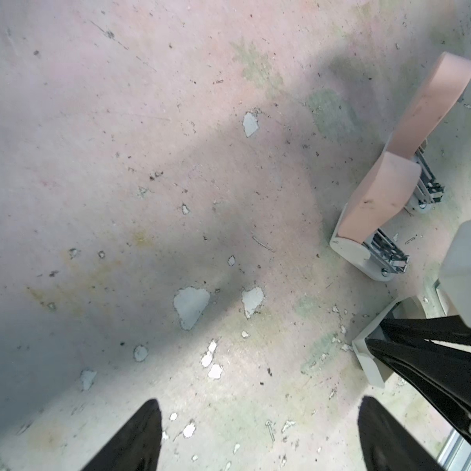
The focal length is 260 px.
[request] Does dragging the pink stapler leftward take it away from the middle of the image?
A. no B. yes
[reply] A
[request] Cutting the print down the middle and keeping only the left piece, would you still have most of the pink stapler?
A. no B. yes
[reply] A
